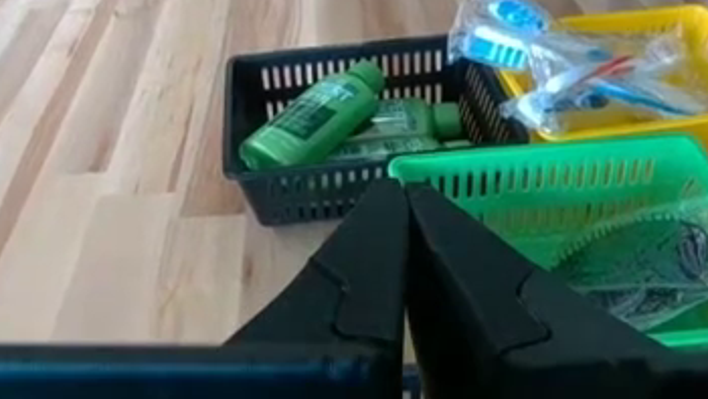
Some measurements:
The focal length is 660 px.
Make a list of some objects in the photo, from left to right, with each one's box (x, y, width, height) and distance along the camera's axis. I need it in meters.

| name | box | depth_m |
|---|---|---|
| black plastic basket | [223, 36, 305, 189] | 0.417 |
| green bottle | [239, 61, 145, 109] | 0.368 |
| green bottle | [328, 136, 113, 26] | 0.374 |
| green bottle | [352, 99, 111, 41] | 0.399 |

